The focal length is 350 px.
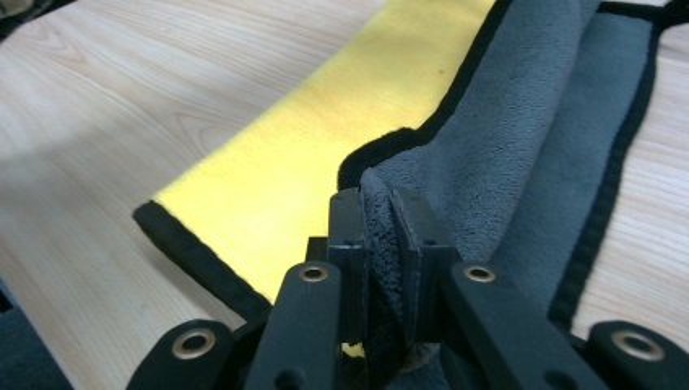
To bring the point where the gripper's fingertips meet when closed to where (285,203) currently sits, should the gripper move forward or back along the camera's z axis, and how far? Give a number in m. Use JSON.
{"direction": "forward", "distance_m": 0.069}

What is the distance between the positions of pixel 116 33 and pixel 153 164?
20.2 cm

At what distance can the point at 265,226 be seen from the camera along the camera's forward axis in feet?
0.569

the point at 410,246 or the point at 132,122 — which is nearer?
the point at 410,246

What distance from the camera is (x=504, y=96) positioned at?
6.66 inches

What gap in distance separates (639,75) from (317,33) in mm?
223

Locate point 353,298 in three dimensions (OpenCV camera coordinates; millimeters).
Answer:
(2, 23, 78)

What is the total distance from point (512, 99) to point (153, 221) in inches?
7.02

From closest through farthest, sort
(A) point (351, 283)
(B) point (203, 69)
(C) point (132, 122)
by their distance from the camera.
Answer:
(A) point (351, 283) → (C) point (132, 122) → (B) point (203, 69)

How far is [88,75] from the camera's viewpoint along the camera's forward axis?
0.291 m

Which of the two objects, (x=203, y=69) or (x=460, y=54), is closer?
(x=460, y=54)

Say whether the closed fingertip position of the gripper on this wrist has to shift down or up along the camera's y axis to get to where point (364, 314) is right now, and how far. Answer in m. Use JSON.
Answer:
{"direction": "down", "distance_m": 0.020}

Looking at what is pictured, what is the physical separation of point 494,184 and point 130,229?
0.183 metres

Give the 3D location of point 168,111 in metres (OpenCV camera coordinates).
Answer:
(-0.124, -0.059, 0.248)

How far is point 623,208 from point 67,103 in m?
0.366

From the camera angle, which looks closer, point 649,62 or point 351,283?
point 351,283

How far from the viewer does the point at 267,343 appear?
0.167 ft

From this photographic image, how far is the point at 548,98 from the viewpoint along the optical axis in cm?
16.6

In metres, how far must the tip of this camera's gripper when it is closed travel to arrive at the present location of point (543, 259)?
0.084

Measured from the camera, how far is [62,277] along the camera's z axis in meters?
0.176

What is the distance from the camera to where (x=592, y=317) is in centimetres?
13.7

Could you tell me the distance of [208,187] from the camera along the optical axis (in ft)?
0.612

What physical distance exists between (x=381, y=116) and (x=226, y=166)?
95mm

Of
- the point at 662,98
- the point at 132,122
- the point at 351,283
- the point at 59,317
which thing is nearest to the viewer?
the point at 351,283

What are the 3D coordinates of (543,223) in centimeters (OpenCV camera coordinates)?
(9.1, 1.3, 16.0)

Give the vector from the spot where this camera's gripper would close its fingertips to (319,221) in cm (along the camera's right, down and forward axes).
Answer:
(-2.1, 0.7, 6.1)

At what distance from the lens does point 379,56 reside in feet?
0.821
